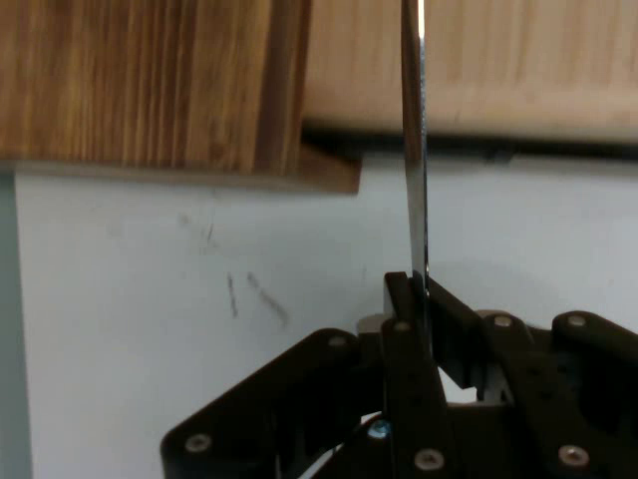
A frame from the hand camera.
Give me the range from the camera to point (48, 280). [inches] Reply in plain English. Maybe 17.6 inches.
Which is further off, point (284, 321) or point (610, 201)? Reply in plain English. Point (284, 321) is further away.
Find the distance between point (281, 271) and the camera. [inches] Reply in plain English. Close to 15.6 inches.
